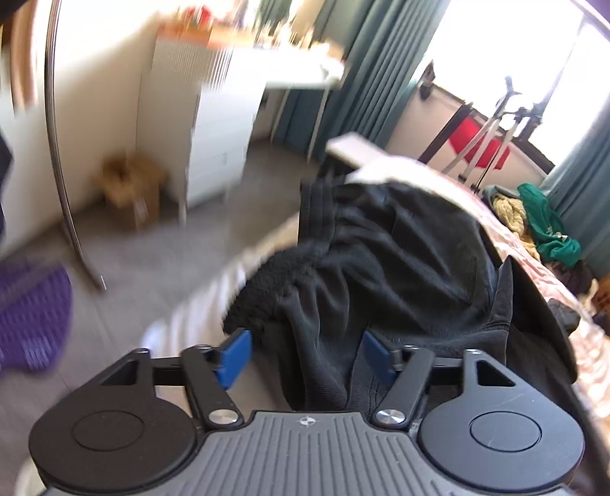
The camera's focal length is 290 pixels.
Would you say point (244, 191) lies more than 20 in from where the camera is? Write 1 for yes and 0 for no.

1

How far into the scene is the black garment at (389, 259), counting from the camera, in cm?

34.5 cm

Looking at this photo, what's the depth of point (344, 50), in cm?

148.5 cm

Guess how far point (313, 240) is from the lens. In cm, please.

35.4 cm

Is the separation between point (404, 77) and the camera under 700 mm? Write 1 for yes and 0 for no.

0

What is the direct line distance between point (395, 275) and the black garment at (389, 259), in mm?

21 mm

